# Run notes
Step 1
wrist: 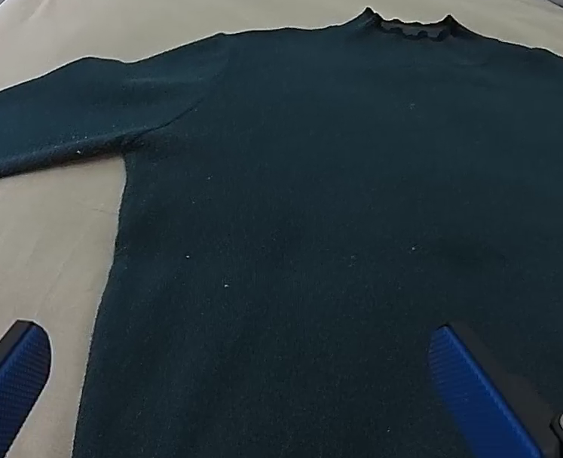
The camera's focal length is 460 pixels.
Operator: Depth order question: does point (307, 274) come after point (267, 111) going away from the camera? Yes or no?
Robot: No
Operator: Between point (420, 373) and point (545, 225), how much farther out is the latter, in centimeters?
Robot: 5.9cm
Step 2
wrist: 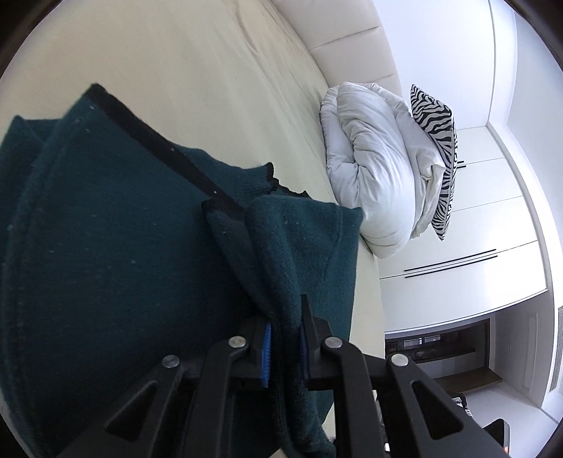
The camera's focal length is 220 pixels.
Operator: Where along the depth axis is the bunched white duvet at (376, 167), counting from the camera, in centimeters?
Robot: 49.6cm
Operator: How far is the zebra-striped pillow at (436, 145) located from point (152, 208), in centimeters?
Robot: 69.3cm
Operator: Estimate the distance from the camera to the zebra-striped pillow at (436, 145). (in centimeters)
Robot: 49.1cm
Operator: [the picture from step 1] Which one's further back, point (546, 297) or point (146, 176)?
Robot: Point (146, 176)
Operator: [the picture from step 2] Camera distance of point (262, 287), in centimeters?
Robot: 10.9cm
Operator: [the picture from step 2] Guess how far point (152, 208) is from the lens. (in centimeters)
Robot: 10.5cm
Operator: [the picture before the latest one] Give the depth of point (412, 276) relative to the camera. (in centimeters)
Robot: 22.9cm
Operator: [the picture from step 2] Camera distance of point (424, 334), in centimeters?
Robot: 138.1cm
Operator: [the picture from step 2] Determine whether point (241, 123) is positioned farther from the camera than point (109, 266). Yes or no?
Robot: Yes
